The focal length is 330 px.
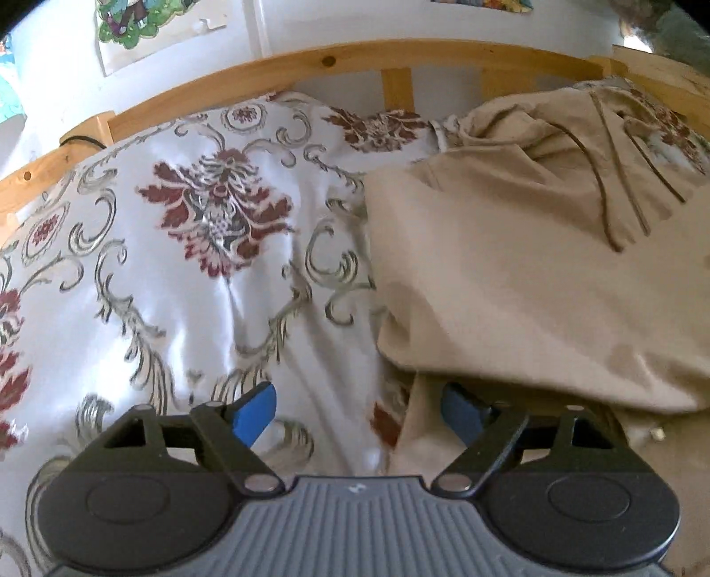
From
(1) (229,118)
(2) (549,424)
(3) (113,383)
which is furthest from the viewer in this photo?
(1) (229,118)

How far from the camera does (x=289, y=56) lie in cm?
38.7

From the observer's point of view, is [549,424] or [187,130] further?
[187,130]

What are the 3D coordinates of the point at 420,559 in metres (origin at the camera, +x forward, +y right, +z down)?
(0.039, 0.010, 0.039)

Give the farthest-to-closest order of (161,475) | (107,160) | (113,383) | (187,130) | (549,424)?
(187,130) > (107,160) > (113,383) > (549,424) > (161,475)

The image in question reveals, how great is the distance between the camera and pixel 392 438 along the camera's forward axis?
15.0 cm

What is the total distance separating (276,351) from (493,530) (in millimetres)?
175

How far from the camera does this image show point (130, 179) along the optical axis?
0.244 m

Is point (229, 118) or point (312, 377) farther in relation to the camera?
point (229, 118)

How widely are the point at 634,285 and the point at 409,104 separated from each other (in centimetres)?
43.7

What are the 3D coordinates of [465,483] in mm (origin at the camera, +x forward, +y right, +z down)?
(58, 22, 36)

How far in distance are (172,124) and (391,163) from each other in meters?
0.289

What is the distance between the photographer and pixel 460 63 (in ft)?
1.398

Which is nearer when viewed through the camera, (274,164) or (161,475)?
(161,475)

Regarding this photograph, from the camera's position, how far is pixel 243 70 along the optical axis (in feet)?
1.262

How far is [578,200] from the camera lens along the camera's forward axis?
0.873 feet

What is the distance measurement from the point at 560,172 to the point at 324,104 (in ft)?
1.204

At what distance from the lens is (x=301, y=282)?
0.248m

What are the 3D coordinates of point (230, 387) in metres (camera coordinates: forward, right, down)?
(0.184, -0.077, 0.049)

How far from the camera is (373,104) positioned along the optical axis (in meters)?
0.463

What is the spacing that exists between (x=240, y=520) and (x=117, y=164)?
367mm

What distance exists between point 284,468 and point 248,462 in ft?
0.289

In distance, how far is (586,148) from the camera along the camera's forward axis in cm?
26.3
